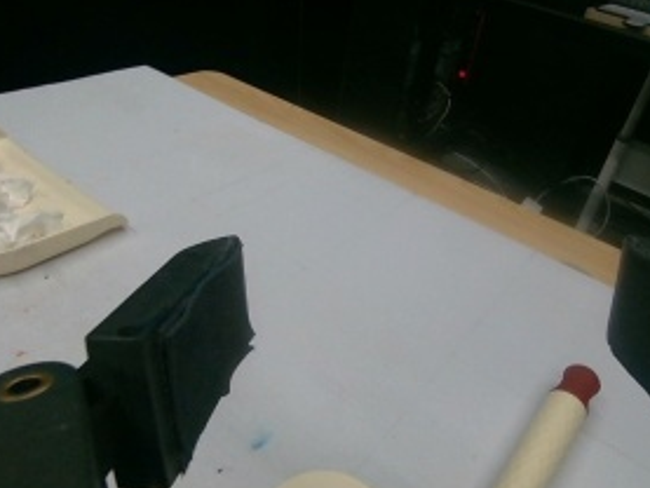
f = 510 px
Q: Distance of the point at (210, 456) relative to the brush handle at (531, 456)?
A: I'd say 15.4 cm.
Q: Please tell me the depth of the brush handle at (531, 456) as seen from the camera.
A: 23.5 cm, roughly.
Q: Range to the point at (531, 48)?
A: Roughly 167.4 cm from the viewpoint.
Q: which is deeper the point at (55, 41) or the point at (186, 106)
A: I think the point at (55, 41).
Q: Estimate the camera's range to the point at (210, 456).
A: The point at (210, 456) sits about 24.8 cm away.
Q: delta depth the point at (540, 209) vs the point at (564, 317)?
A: 137.8 cm.
